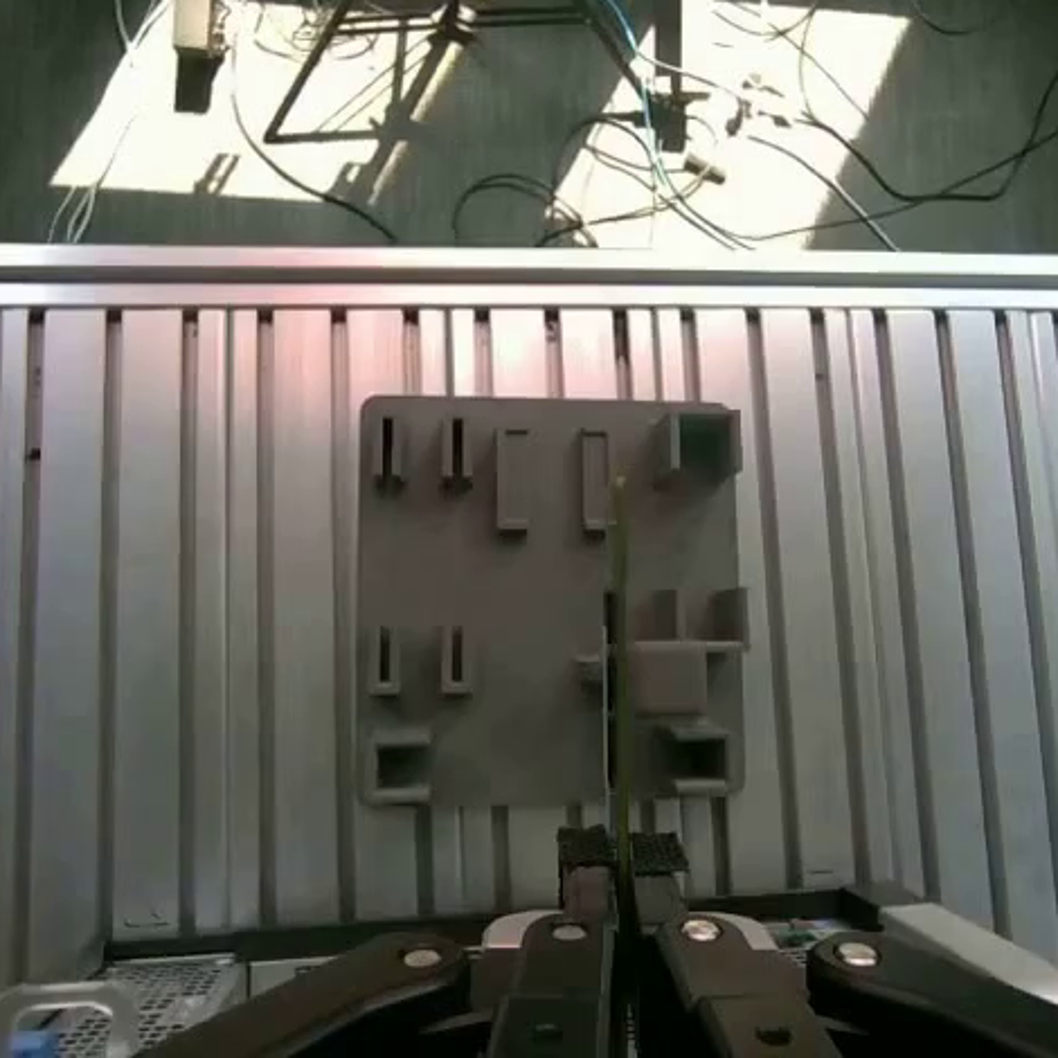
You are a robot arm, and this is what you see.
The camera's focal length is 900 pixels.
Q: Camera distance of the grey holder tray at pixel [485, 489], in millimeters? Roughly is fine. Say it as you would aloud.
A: Four hundred eighty-two millimetres
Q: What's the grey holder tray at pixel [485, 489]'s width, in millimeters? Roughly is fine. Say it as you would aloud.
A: Two hundred two millimetres
